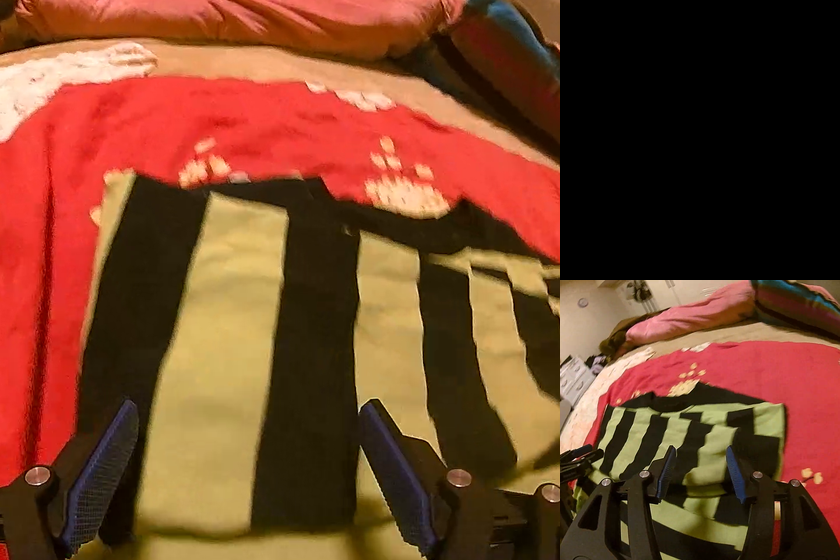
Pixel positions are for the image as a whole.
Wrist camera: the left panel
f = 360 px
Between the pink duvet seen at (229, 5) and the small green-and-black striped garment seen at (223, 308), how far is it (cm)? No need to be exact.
~61cm
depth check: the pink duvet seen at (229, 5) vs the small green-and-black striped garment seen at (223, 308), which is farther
the pink duvet
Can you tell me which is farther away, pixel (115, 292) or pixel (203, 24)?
pixel (203, 24)
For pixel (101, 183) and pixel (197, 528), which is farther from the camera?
pixel (101, 183)
